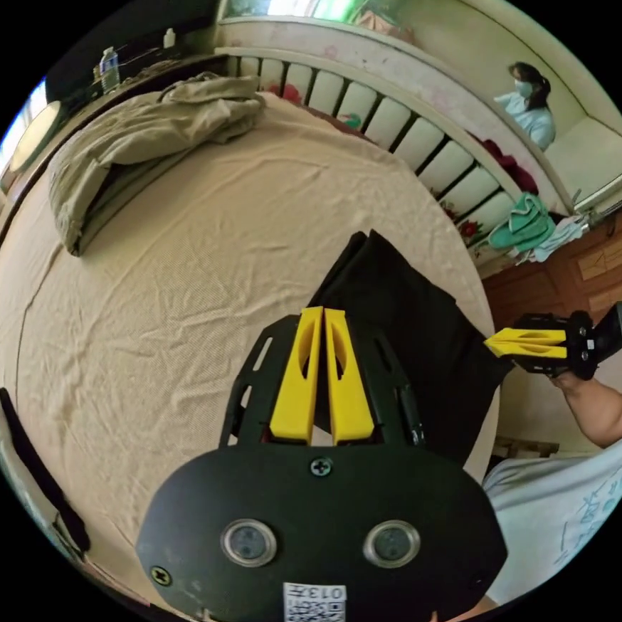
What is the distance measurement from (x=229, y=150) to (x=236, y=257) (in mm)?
194

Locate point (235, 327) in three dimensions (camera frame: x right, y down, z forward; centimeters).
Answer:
(-7.1, 1.6, 18.2)

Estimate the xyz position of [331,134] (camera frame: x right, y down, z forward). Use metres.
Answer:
(0.029, -0.305, 0.265)

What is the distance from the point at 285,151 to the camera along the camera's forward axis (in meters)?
0.251

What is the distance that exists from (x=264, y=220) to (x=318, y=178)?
0.357 ft

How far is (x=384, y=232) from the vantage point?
9.82 inches

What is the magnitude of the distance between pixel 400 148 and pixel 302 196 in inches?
24.54

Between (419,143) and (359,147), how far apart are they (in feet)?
1.493

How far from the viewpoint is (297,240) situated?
21.7 cm

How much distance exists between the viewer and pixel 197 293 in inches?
7.13

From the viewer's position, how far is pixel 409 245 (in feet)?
0.837

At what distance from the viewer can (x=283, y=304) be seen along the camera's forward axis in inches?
7.76

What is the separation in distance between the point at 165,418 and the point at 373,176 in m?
0.422

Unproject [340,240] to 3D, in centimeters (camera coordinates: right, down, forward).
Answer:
(3.5, -8.4, 23.0)

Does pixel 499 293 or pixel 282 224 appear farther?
pixel 499 293

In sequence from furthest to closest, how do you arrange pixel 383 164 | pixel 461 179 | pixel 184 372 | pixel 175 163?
pixel 461 179
pixel 383 164
pixel 175 163
pixel 184 372

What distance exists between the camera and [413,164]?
561 millimetres

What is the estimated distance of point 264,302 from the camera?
0.193 metres

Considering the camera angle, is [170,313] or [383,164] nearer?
[170,313]

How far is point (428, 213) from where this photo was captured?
28.8cm

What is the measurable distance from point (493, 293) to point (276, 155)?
1385 millimetres

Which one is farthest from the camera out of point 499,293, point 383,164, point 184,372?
point 499,293

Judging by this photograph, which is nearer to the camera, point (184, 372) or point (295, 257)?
point (184, 372)
